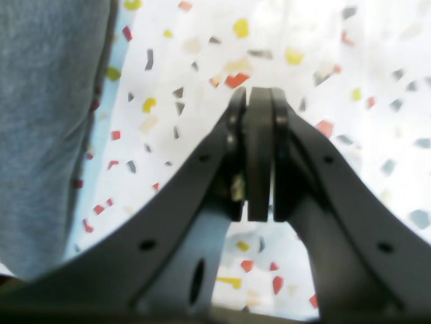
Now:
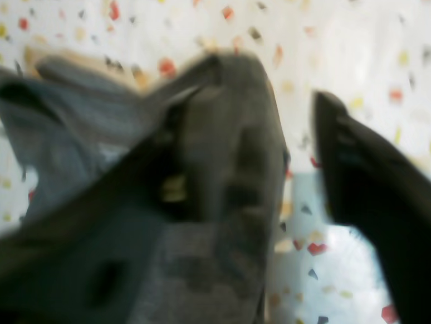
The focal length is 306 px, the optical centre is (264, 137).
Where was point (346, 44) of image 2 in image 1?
out of view
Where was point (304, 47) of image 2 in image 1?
out of view
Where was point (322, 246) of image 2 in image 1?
[241, 78]
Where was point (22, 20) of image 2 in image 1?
out of view
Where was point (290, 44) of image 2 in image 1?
out of view
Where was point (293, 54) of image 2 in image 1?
out of view
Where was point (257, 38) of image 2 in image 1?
out of view
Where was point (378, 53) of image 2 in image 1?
out of view
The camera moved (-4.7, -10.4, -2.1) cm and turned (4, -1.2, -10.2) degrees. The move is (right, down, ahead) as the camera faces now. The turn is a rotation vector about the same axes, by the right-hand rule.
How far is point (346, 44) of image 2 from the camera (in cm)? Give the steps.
Same point in image 1: out of view, so can't triangulate
Estimated depth ≈ 20.5 cm
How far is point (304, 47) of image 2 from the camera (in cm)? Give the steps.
Same point in image 1: out of view, so can't triangulate
Estimated depth ≈ 21.1 cm
